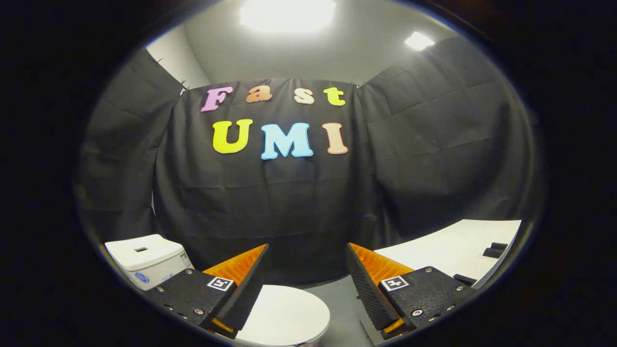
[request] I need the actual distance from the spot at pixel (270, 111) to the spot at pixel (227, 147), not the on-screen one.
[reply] 0.480m
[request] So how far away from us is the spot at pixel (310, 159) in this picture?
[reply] 1.099m
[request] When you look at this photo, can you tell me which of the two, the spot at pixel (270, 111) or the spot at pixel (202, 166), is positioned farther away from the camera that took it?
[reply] the spot at pixel (270, 111)
